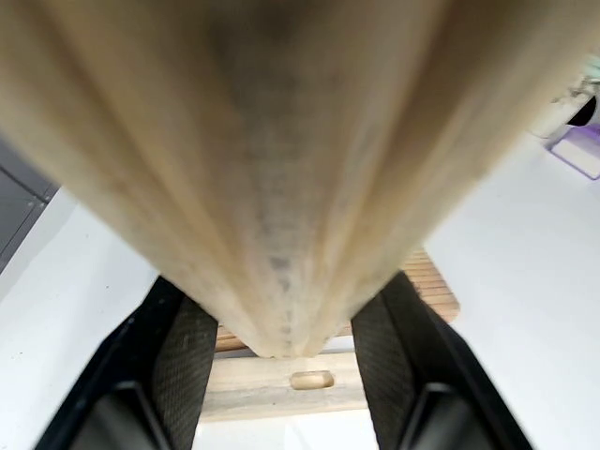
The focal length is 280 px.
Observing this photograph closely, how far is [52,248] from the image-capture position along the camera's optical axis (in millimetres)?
232

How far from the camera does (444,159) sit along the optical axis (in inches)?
1.75

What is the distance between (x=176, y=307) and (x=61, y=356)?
180 millimetres

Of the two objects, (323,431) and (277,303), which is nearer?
(277,303)

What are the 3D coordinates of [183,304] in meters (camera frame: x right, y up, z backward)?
(-0.026, -0.015, -0.066)

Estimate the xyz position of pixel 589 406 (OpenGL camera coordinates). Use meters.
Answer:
(0.230, -0.129, -0.216)

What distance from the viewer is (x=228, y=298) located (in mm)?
67

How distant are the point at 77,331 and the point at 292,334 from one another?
18.8 centimetres

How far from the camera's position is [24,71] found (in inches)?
1.34

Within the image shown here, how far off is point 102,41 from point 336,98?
0.095 ft

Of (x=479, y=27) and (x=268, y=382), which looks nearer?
(x=479, y=27)

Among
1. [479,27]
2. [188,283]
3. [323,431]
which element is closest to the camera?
[479,27]

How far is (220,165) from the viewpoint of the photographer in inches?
1.69

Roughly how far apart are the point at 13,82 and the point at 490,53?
0.060m

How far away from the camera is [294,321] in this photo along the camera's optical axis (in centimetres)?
7.5

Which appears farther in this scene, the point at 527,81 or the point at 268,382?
the point at 268,382

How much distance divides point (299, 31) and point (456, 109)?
0.93 inches

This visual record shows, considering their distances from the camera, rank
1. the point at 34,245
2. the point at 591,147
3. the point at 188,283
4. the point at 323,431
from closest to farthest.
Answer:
the point at 188,283
the point at 323,431
the point at 34,245
the point at 591,147

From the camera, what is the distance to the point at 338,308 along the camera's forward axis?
0.074 metres

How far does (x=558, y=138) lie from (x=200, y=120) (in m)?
0.733

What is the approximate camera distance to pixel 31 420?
156 mm

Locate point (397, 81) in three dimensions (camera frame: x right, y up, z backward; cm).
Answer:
(1.3, 2.1, -3.7)

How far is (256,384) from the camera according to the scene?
0.584ft
